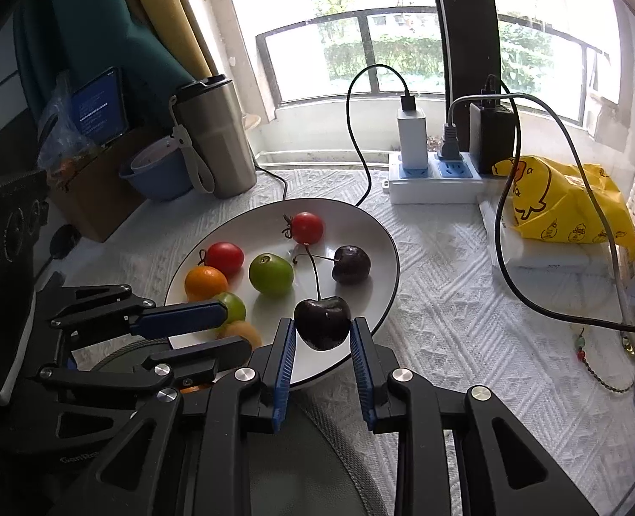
Prompt: Which has more distance from the camera: the dark cherry at pixel [323, 323] or the point at [176, 344]?
Response: The point at [176, 344].

Prompt: How far is the point at [129, 176] from me, looking through this camera? (in m)
Response: 0.312 metres.

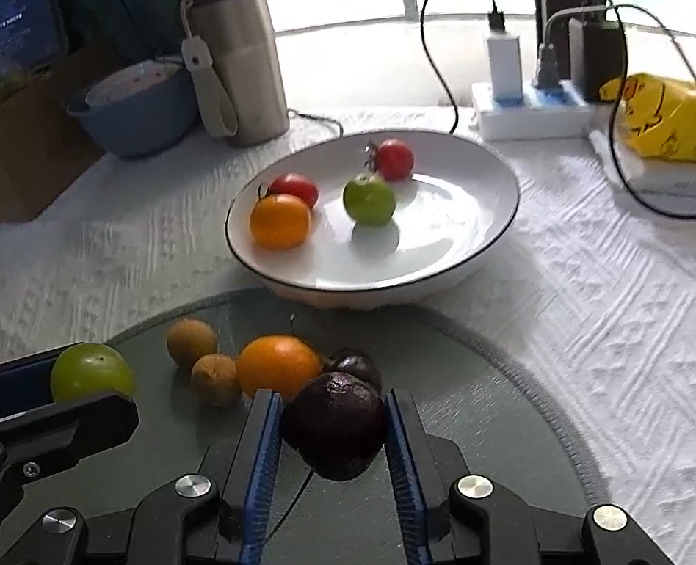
Prompt: Which has more distance from the camera: the dark purple plum at pixel [335, 425] or the steel tumbler at pixel [238, 64]?
Response: The steel tumbler.

Prompt: How far is the point at [401, 252] from me, looking through this camera? (in m)
Response: 0.255 metres.

